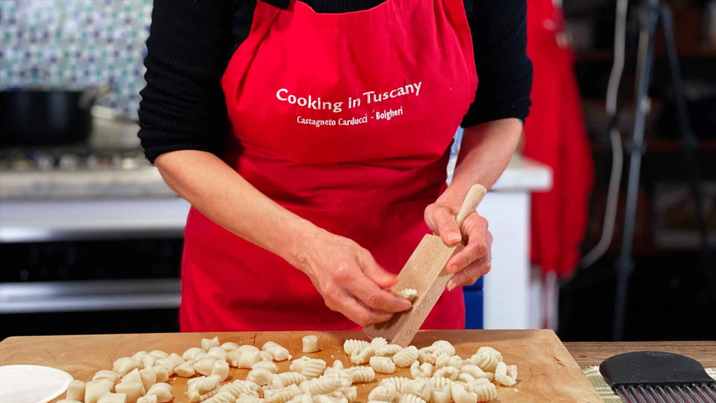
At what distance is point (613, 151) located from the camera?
10.4 ft

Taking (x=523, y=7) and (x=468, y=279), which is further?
(x=523, y=7)

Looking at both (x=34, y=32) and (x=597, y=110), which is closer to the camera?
(x=34, y=32)

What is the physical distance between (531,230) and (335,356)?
1.66 metres

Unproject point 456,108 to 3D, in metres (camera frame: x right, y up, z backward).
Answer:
(0.15, 0.14, -1.13)

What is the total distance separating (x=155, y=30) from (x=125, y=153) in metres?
0.93

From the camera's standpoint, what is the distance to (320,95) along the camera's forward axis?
105 cm

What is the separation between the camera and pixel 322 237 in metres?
0.96

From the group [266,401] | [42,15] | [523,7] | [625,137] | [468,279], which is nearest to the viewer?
[266,401]

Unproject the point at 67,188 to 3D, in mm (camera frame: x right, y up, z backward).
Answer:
(-657, 30, -1730)

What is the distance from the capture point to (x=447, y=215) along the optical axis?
103cm

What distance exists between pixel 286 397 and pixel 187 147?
420 millimetres

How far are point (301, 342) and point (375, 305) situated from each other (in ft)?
0.45

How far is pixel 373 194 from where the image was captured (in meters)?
1.15

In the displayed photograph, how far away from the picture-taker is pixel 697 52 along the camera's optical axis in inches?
143

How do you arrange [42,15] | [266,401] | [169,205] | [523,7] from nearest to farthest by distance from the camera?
[266,401], [523,7], [169,205], [42,15]

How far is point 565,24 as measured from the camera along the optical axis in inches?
146

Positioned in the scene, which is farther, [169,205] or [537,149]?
[537,149]

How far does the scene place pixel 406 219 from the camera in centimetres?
117

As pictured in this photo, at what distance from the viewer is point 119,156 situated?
6.22ft

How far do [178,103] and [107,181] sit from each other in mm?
746

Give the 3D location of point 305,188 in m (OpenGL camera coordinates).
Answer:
(-0.08, 0.02, -1.14)

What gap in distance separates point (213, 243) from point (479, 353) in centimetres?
46
